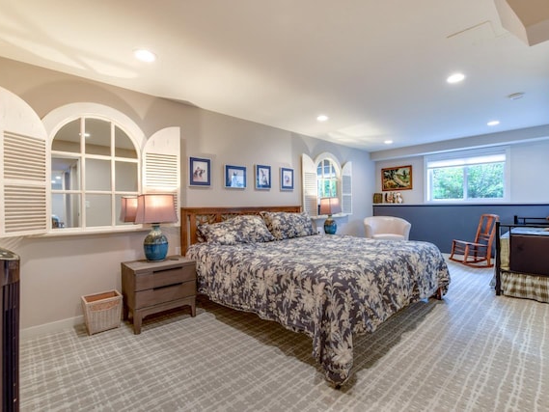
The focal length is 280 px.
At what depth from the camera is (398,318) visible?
106 inches

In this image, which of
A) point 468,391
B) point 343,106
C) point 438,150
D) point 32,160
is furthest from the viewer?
point 438,150

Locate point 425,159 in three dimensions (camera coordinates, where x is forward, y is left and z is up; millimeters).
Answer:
(6049, -3289, 1011)

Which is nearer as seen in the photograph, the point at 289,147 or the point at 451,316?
the point at 451,316

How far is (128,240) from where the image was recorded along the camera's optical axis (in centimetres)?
298

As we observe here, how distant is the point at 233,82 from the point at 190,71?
44cm

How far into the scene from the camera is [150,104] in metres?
3.14

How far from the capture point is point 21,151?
227cm

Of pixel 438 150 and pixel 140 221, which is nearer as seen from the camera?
pixel 140 221

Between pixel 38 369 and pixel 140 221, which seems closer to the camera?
pixel 38 369

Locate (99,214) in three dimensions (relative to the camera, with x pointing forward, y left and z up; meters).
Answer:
(2.83, 1.75, -0.09)

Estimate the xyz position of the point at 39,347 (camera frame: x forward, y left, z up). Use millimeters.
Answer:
(2261, 1878, -1132)

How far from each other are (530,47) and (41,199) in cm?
422

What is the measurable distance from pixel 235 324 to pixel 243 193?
187 cm

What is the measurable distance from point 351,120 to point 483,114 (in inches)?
70.6

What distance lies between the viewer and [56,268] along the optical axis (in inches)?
101

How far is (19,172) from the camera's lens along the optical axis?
7.41 ft

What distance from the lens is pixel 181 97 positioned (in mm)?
3211

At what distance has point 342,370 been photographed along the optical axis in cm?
168

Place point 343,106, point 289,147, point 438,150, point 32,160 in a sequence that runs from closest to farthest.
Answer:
point 32,160 < point 343,106 < point 289,147 < point 438,150

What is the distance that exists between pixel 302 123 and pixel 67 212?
10.3 ft

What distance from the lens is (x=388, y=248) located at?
2777mm

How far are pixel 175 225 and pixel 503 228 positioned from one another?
18.9 ft
